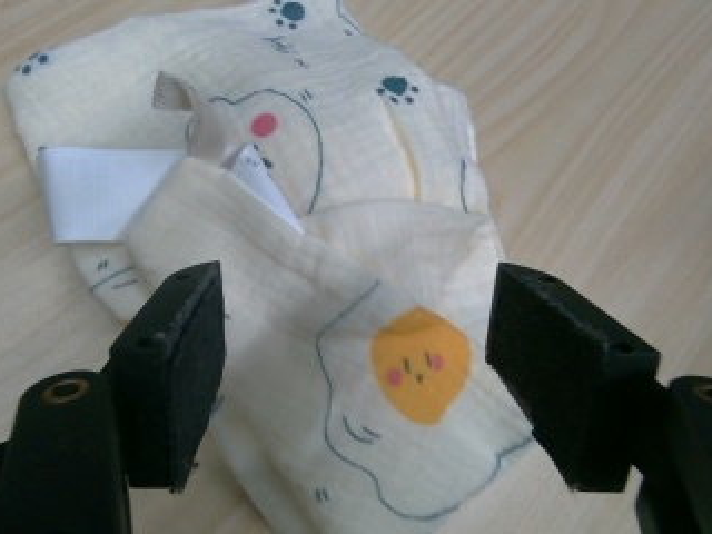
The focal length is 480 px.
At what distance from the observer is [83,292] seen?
0.155 m

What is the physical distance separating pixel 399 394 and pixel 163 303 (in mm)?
83

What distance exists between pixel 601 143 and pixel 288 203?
6.52 inches

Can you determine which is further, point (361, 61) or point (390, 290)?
point (361, 61)

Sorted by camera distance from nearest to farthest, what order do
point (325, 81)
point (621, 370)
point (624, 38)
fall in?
point (621, 370)
point (325, 81)
point (624, 38)

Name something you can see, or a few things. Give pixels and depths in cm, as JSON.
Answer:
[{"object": "cloth", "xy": [323, 234], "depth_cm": 14.5}]

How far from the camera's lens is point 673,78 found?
26.1cm

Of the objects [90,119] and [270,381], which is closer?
[270,381]

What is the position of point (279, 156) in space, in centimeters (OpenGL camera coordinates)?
(-2.5, 3.5, -15.1)

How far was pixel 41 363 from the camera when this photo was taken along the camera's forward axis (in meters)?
0.145

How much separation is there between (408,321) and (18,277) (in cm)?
12.8

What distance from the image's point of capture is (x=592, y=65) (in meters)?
0.250

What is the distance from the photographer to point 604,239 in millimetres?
218

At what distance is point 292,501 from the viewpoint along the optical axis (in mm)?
134

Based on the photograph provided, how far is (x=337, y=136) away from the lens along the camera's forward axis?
15.7 centimetres

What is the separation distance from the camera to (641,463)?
0.238ft

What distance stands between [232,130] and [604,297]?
16.4cm

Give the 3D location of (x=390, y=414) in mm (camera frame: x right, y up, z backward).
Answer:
(10, -43, -140)
